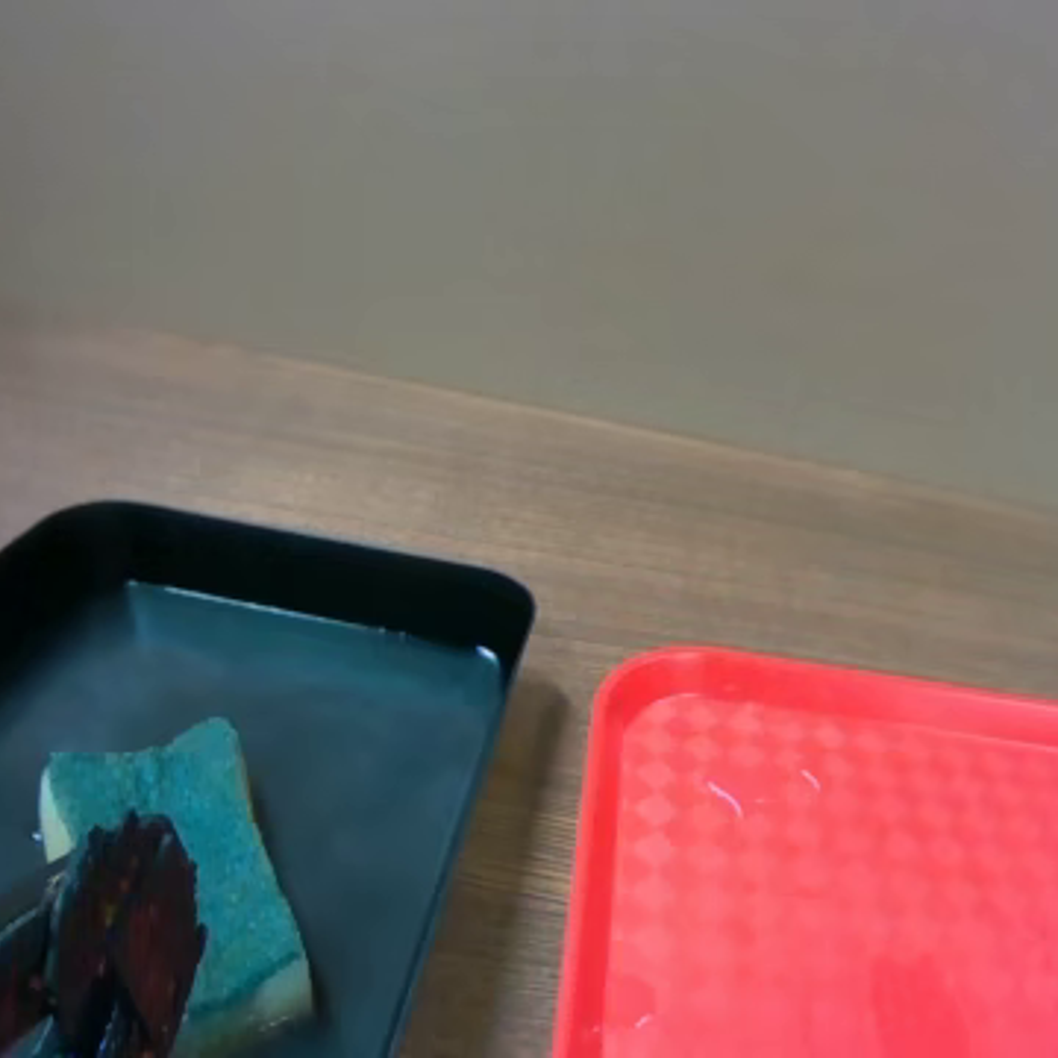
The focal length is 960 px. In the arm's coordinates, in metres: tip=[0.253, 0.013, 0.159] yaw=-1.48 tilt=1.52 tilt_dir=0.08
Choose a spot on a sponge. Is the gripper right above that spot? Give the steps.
Sponge: pixel (177, 780)
Spot straight below the gripper: below the image
Offset right in the image ≈ -0.116 m
Offset up in the image ≈ 0.134 m
Image right, in the arm's axes = (cos(yaw), sin(yaw)) = (cos(-1.48), sin(-1.48)) = (0.091, -0.996)
Image up, in the arm's axes = (-sin(yaw), cos(yaw)) = (0.996, 0.091)
Move = offset right × image right + offset up × image up = -0.116 × (0.091, -0.996) + 0.134 × (0.996, 0.091) = (0.123, 0.128) m
Goal = tip + move = (0.253, 0.013) + (0.123, 0.128) = (0.376, 0.141) m
Distance to move = √(0.123² + 0.128²) = 0.178 m
Lined up (within 0.02 m)? 0.178 ≥ 0.02, so no
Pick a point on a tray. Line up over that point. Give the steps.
Tray: pixel (868, 836)
Spot straight below the gripper: below the image
Offset right in the image ≈ 0.102 m
Offset up in the image ≈ 0.176 m
Image right, in the arm's axes = (cos(yaw), sin(yaw)) = (cos(-1.48), sin(-1.48)) = (0.091, -0.996)
Image up, in the arm's axes = (-sin(yaw), cos(yaw)) = (0.996, 0.091)
Move = offset right × image right + offset up × image up = 0.102 × (0.091, -0.996) + 0.176 × (0.996, 0.091) = (0.185, -0.086) m
Goal = tip + move = (0.253, 0.013) + (0.185, -0.086) = (0.438, -0.073) m
Distance to move = √(0.185² + (-0.086)²) = 0.204 m
Lined up to begin with (within 0.02 m)? 0.204 ≥ 0.02, so no
